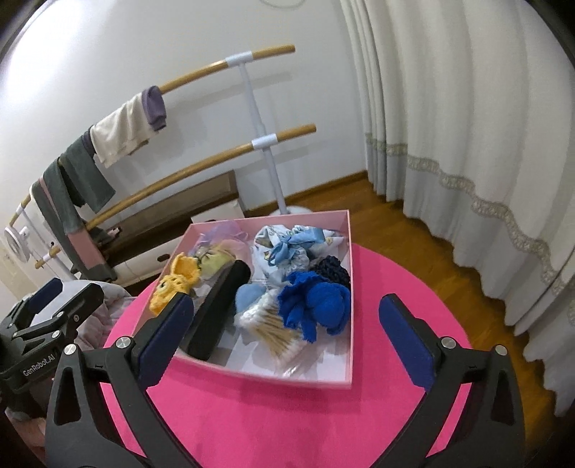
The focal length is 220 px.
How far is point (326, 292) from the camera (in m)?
0.231
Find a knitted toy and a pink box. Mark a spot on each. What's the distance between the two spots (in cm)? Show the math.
Knitted toy: at (312, 301), depth ≈ 23.0 cm
Pink box: at (328, 359), depth ≈ 22.1 cm
Offset across the image ≈ 7.4 cm
Depth offset = 23.0 - 22.1 = 0.9 cm
Straight-line distance = √(offset across the image² + depth offset²) = √(7.4² + 0.9²) = 7.5 cm
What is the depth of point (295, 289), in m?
0.234
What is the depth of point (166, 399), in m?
0.204
